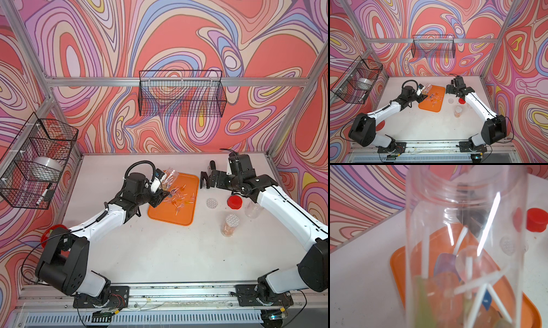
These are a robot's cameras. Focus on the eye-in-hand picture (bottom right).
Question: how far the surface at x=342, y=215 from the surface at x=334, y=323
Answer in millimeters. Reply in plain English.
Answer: Measured point to point, the surface at x=342, y=215 and the surface at x=334, y=323 are 266 millimeters apart.

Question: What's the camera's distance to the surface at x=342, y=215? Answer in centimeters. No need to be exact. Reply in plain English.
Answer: The range from the camera to the surface at x=342, y=215 is 38 centimeters.

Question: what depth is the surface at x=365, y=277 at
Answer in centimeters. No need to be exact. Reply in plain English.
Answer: From the viewpoint of this photo, the surface at x=365, y=277 is 31 centimeters away.

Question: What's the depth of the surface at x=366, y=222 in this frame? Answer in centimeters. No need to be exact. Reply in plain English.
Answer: The depth of the surface at x=366, y=222 is 43 centimeters.

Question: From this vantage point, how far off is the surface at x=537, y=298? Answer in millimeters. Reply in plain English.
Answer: Seen from the camera, the surface at x=537, y=298 lies at a depth of 224 millimeters.

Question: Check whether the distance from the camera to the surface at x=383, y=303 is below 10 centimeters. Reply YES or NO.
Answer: NO

